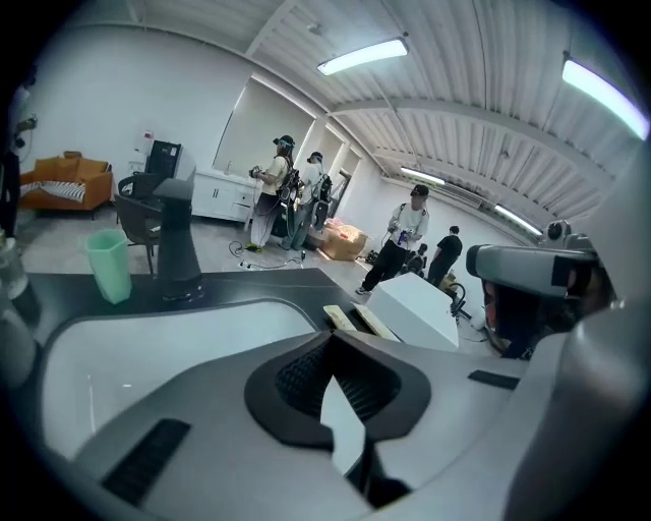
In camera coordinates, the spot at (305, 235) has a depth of 2.53m.
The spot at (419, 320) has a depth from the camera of 0.94m.
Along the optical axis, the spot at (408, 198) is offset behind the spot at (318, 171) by 2.27m.
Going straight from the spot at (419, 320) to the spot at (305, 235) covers 2.04m.
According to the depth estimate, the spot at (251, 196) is 2.16m from the camera.
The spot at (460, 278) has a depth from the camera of 3.30m.
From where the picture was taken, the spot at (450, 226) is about 3.56m away.
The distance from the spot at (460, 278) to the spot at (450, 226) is 1.44m.
